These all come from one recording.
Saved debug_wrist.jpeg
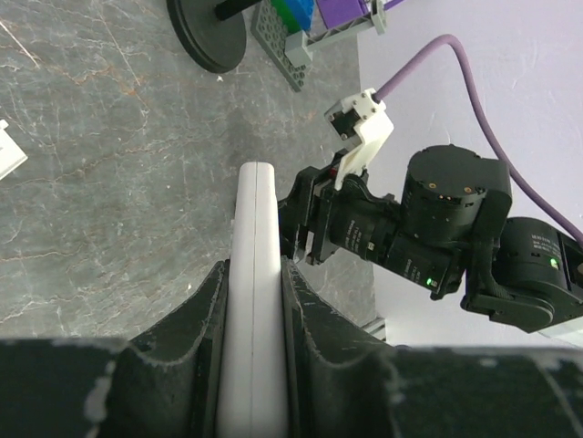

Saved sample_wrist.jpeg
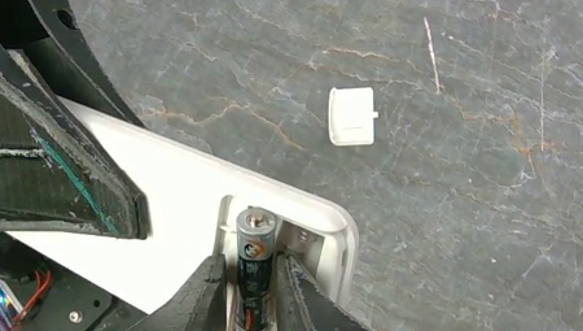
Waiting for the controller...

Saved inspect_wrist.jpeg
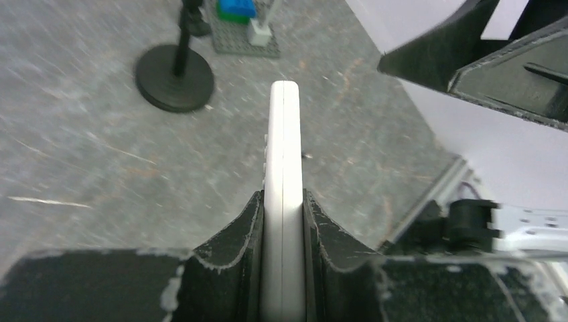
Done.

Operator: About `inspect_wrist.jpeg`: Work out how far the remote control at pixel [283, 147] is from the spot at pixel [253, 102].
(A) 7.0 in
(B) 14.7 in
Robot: (B) 14.7 in
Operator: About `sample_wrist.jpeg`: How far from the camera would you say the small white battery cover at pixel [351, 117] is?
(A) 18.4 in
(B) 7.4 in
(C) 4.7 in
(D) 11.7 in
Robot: (A) 18.4 in
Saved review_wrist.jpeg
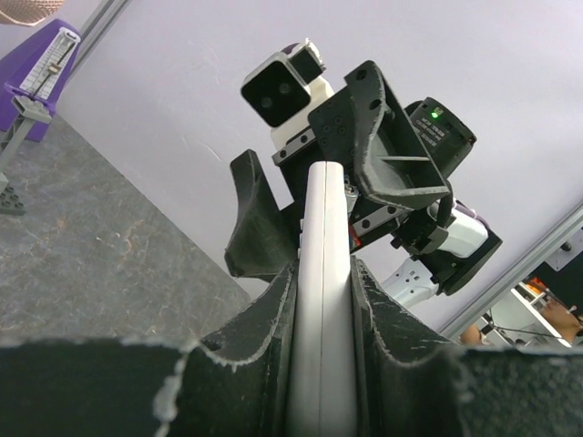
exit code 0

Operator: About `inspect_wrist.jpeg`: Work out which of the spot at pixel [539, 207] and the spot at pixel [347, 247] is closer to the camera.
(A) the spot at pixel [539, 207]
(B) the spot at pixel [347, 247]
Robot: (B) the spot at pixel [347, 247]
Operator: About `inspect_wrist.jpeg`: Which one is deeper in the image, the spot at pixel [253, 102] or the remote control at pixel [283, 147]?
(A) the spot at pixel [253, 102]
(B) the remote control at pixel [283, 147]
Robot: (A) the spot at pixel [253, 102]
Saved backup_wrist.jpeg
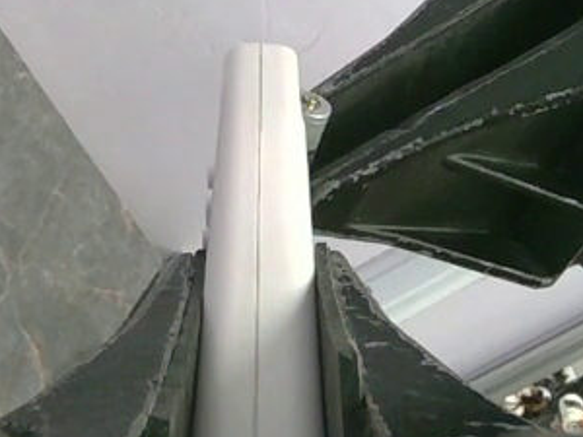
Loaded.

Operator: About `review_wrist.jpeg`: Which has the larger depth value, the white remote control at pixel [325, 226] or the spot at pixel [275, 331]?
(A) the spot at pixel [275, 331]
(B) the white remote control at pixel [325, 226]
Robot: (B) the white remote control at pixel [325, 226]
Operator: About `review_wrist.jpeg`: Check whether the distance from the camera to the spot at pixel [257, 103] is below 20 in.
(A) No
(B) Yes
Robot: (B) Yes
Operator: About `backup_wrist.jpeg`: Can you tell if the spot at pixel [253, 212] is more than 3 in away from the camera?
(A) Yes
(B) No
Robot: (A) Yes
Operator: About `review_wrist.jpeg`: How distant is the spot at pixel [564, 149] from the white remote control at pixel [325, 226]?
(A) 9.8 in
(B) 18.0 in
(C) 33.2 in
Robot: (C) 33.2 in
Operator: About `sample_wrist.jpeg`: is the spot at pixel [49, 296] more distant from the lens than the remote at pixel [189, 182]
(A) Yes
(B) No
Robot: (A) Yes
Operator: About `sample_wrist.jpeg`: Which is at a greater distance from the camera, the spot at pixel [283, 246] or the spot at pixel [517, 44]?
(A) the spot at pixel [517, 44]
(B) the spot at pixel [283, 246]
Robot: (A) the spot at pixel [517, 44]
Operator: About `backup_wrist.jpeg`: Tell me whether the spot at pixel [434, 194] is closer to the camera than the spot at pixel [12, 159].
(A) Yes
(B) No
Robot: (A) Yes
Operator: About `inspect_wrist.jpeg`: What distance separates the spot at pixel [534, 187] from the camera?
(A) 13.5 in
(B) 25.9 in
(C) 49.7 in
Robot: (B) 25.9 in
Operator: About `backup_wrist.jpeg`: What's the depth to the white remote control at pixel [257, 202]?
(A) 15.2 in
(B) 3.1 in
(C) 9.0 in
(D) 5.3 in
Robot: (D) 5.3 in
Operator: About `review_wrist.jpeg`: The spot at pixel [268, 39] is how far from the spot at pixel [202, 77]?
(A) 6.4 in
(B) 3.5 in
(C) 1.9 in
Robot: (A) 6.4 in
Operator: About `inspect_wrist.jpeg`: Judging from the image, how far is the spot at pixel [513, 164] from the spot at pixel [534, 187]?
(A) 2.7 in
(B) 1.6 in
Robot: (A) 2.7 in
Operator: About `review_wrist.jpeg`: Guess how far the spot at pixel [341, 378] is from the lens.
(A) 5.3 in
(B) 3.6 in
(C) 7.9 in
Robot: (B) 3.6 in
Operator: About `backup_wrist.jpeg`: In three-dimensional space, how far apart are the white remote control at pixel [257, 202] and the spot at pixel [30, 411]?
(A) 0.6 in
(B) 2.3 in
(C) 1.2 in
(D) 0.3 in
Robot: (B) 2.3 in
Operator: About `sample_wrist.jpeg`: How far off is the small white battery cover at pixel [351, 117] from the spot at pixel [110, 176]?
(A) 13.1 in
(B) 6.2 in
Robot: (A) 13.1 in
